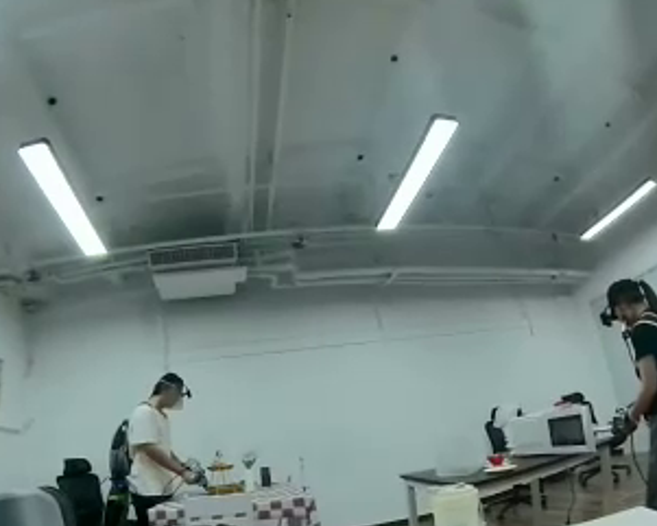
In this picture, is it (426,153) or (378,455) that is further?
(378,455)

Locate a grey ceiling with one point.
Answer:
[263,33]

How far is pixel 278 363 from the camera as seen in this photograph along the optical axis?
344.4 cm

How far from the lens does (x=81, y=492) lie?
1.87m

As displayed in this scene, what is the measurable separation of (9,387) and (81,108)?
2.84m

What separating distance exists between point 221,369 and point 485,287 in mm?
3871

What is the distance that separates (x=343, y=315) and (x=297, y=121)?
85.37 inches

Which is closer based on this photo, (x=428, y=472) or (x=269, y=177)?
(x=428, y=472)

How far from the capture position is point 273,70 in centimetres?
233.0

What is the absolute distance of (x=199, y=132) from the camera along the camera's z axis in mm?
2514

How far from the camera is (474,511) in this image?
0.51 m

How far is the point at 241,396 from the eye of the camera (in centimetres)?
313.2

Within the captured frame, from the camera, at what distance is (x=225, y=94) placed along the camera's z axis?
235.4cm

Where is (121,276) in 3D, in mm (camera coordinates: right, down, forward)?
(-2328, 40, 3293)

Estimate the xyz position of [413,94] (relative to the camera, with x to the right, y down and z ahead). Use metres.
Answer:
(0.790, -1.484, 3.025)

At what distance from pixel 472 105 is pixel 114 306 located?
428.7 centimetres

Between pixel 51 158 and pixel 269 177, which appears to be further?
pixel 269 177

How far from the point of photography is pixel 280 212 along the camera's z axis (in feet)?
12.62
